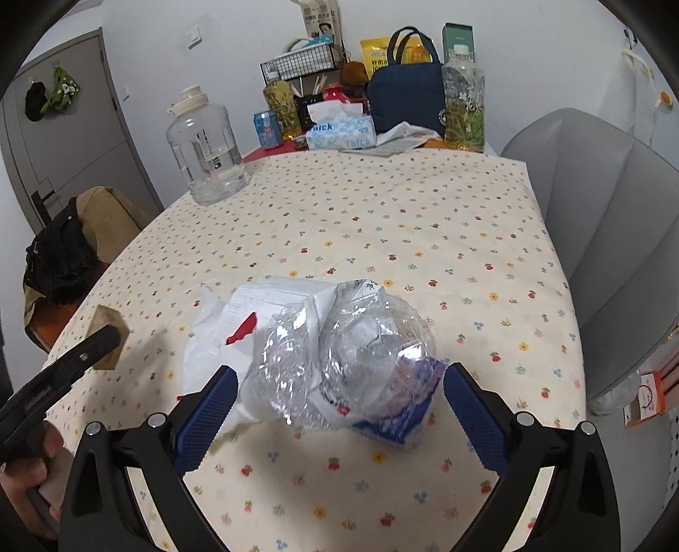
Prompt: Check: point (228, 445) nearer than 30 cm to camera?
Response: yes

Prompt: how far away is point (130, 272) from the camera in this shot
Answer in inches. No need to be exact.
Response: 13 in

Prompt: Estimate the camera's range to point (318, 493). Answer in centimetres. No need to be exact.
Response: 11 cm

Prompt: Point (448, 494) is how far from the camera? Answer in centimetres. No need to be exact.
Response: 10 cm

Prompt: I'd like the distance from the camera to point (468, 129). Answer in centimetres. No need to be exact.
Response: 39 cm

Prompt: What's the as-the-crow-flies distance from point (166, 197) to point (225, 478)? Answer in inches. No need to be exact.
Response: 74 in

